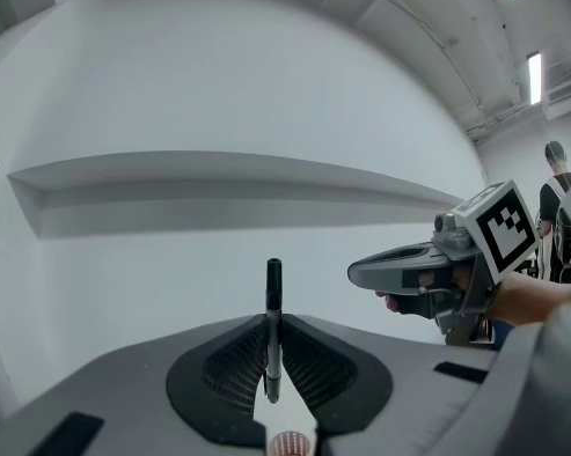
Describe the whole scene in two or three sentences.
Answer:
A gripper in the foreground holds a slim pen upright between its ribbed fingers, in front of a plain wall with a long recessed ledge. On the right, a hand holds a second gripper device with a square black-and-white marker attached. Behind it, at the right edge, there is a person-like figure in dark clothing, and a ceiling light is lit above.
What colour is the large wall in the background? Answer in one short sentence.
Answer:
The wall is white.
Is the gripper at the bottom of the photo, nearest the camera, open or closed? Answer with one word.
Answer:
Closed
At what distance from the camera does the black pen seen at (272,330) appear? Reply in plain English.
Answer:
The black pen seen at (272,330) is at a depth of 0.097 m.
